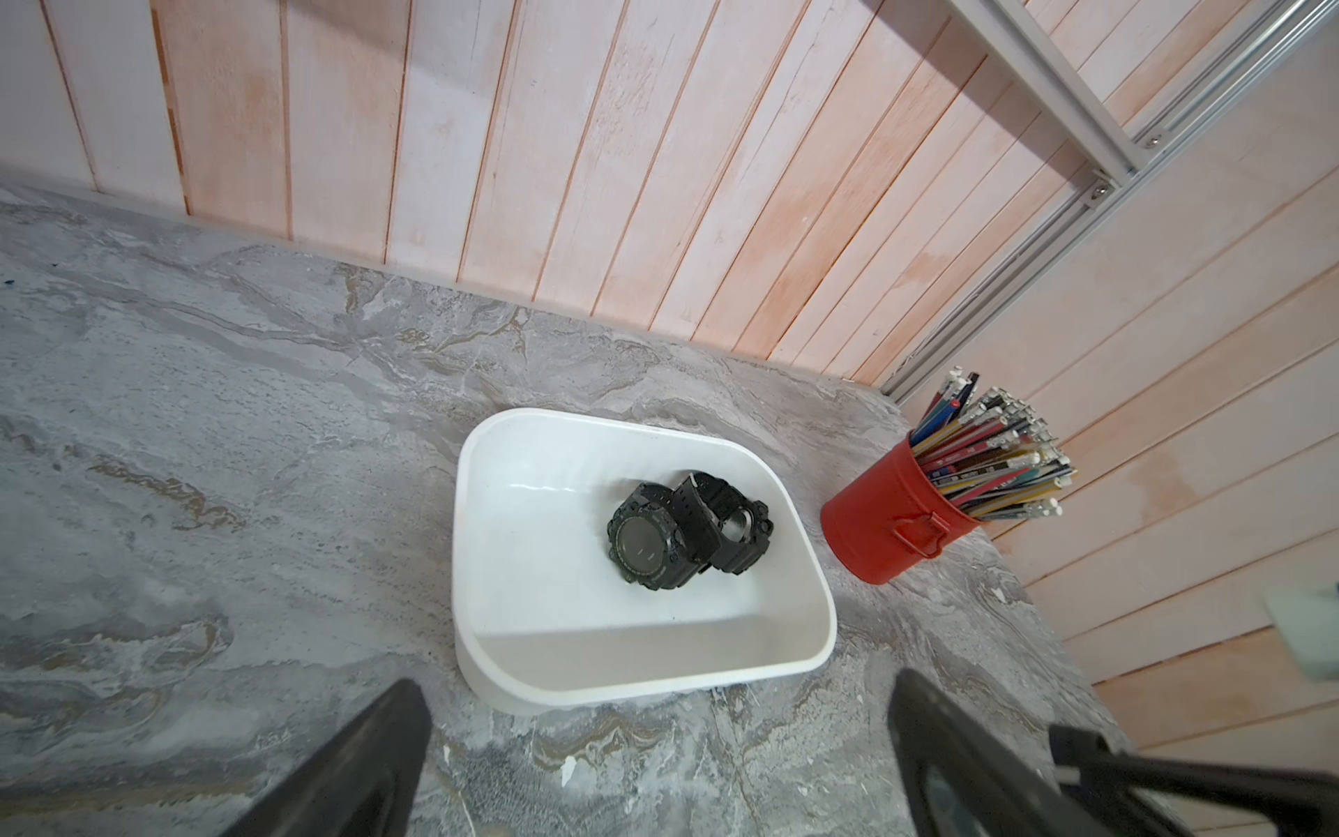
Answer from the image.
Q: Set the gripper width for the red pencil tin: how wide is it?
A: 0.108 m.
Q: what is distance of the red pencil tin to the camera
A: 0.404 m.
